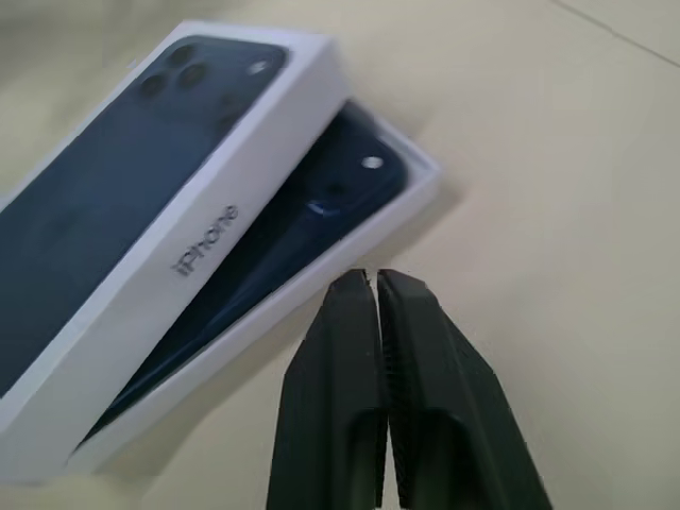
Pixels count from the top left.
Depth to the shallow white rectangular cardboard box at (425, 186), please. About 15.1 centimetres
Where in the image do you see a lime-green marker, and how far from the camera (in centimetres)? Lime-green marker not found
